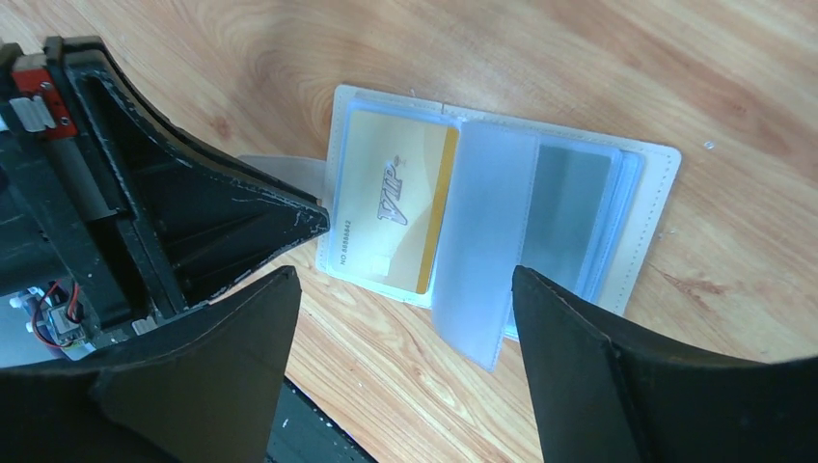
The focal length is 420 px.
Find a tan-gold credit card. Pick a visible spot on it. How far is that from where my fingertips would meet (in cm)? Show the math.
Where the fingertips would meet: at (388, 279), depth ≈ 14.9 cm
Tan-gold credit card: at (398, 149), depth ≈ 20.8 cm
Forward = object depth - fingertip depth = 20.8 - 14.9 = 5.9 cm
Right of the fingertips ≈ 0.3 cm
Down from the fingertips ≈ -5.8 cm
Total distance = √(forward² + right² + down²) = √(5.9² + 0.3² + (-5.8)²) = 8.3 cm
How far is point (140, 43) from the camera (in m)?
0.260
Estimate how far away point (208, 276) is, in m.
0.183
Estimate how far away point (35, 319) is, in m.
0.297
